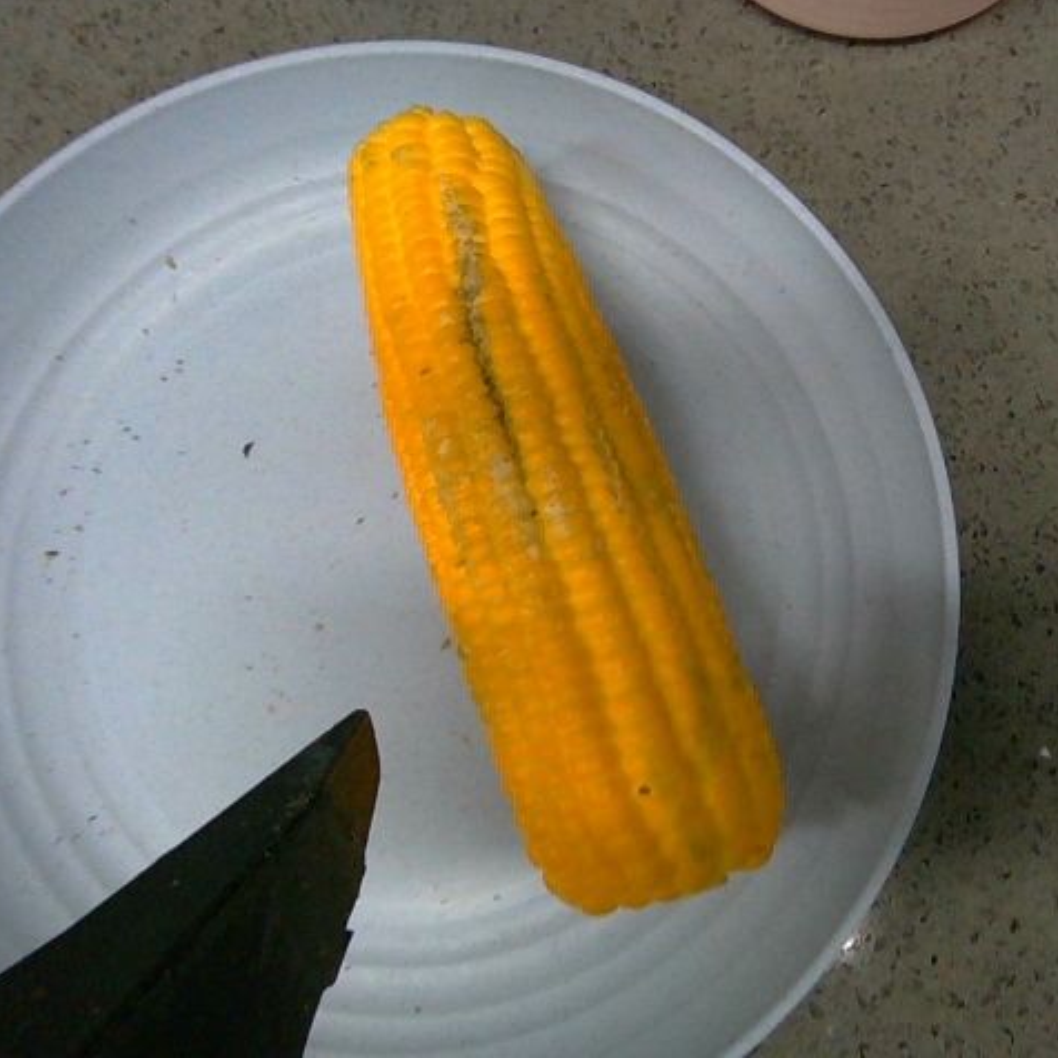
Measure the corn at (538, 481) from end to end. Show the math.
Physical size: about 15.0 cm
Edge pixels: (406, 112), (686, 895)
Size in the image = sqrt((686 - 406)^2 + (895 - 112)^2) = 832 px
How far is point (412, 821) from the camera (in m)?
0.184
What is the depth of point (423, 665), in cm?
18.9
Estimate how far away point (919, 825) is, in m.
0.189
